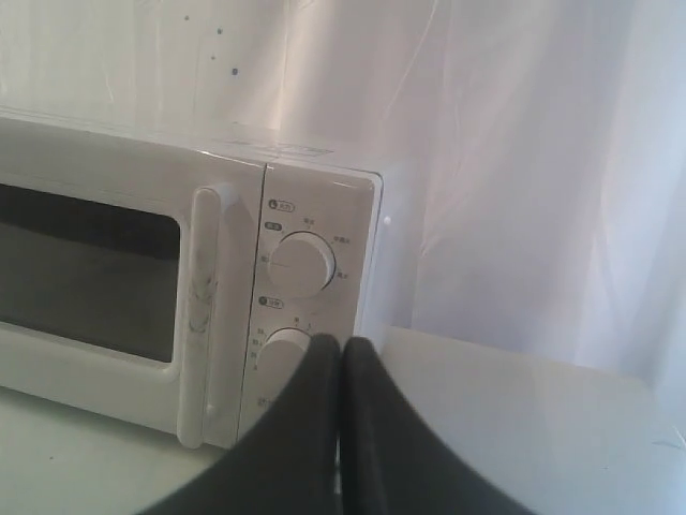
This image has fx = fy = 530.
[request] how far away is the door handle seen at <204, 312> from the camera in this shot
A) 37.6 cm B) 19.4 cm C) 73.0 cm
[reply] A
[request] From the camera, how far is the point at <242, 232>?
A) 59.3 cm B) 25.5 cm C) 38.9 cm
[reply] C
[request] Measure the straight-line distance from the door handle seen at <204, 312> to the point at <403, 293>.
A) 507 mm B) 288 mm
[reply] A
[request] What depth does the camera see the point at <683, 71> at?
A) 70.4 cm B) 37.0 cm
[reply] A
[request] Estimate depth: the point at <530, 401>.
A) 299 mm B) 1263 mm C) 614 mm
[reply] C
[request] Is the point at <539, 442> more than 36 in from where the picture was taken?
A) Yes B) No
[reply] B
